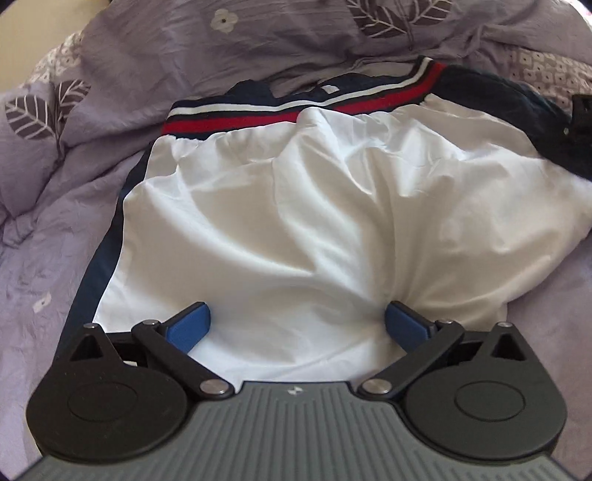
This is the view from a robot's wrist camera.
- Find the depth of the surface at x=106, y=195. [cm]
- Around 27.9 centimeters.
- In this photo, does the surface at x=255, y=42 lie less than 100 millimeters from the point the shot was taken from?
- No
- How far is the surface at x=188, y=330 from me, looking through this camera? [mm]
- About 110 millimeters from the camera.
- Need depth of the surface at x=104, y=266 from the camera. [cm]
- It's roughly 17.3 centimeters from the lens.
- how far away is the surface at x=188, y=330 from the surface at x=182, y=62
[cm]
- Estimated: 32.0 centimeters.
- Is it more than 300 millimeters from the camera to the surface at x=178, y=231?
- No
